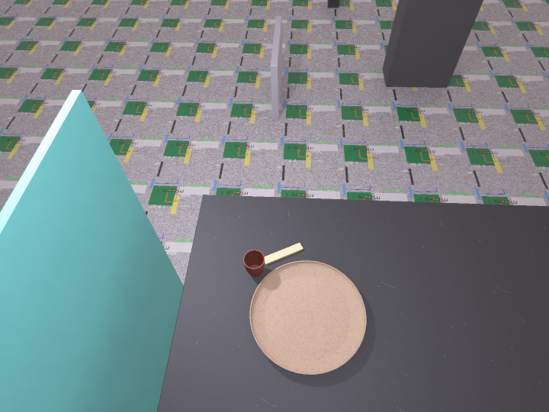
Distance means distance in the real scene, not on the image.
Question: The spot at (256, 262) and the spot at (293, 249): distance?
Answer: 10.1 centimetres.

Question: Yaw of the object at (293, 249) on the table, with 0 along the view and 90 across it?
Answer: 68 deg.

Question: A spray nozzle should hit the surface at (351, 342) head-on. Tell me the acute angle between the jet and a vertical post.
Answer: 22 deg.

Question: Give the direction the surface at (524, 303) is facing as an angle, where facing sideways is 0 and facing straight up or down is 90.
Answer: 90 deg.

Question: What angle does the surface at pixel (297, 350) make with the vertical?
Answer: 90 deg.

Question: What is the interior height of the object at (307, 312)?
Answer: 1.9 centimetres.

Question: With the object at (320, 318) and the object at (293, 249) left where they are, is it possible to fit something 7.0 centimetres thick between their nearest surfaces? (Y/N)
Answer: N.

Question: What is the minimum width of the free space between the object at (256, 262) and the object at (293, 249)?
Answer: 1.2 centimetres.

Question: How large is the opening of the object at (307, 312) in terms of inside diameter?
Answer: 25.7 centimetres.

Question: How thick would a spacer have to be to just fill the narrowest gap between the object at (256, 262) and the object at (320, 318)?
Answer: 1.4 centimetres.

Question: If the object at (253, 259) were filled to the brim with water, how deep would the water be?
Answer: 5.9 centimetres.

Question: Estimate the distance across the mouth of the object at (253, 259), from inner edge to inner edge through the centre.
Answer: 4.7 centimetres.

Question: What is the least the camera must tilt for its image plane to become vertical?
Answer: 54 deg.

